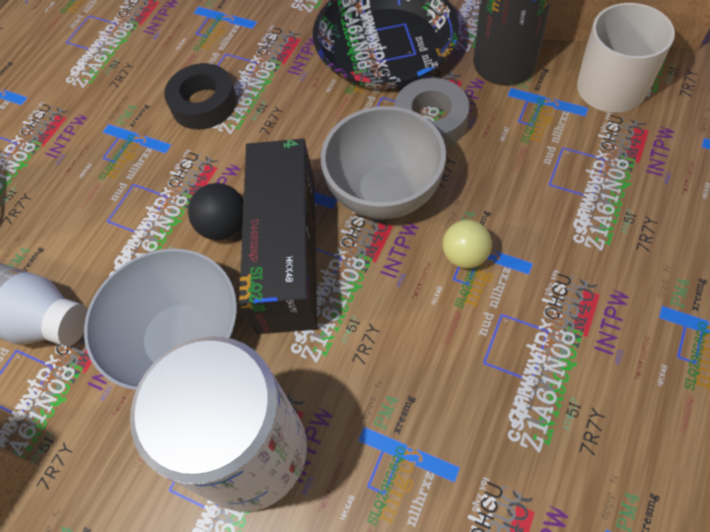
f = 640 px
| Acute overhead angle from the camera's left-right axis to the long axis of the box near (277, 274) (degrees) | 87 deg |
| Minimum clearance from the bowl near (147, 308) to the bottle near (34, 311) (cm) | 1.3 cm |
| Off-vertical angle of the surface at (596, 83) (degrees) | 2 deg |
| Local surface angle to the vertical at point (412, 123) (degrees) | 6 deg |
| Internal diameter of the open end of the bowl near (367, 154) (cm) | 8.3 cm |
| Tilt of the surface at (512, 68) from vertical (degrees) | 0 deg |
